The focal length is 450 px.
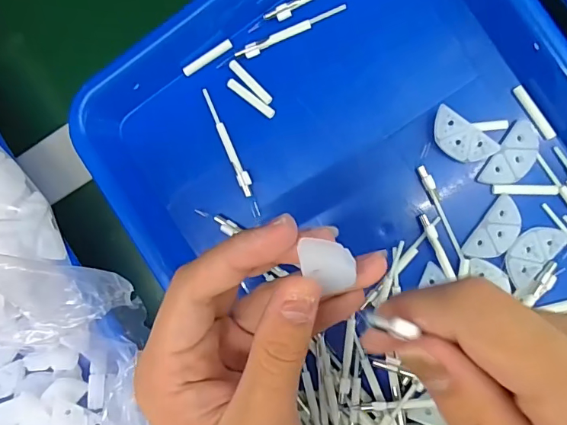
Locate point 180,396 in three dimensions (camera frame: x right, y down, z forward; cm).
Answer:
(-3.9, 6.9, 16.9)

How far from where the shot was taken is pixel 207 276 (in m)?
0.159

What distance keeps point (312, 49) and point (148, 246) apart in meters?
0.150

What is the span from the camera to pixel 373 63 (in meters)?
0.261

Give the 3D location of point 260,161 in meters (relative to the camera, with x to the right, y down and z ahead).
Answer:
(-0.014, -0.031, 0.270)

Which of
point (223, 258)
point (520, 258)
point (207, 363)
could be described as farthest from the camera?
point (520, 258)

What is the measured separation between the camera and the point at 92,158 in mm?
264

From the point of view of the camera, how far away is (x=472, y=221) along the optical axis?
0.255 metres

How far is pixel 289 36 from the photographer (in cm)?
26.4

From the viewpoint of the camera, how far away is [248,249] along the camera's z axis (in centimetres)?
15.3

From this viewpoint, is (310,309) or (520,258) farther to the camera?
(520,258)

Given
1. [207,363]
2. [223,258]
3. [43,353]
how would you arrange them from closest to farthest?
[223,258], [207,363], [43,353]

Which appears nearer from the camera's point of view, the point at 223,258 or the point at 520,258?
the point at 223,258

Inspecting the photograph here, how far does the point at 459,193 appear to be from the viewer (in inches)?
10.12

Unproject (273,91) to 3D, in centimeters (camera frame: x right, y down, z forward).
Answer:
(-0.6, -7.2, 26.7)

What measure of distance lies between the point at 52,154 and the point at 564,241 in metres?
0.319

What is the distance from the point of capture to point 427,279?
0.256 meters

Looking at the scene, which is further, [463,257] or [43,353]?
[43,353]

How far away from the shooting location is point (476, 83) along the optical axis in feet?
0.828

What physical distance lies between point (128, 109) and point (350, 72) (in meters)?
0.135

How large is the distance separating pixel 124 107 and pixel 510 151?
0.224m

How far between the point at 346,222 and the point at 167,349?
5.34 inches

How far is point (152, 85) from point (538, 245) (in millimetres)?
240
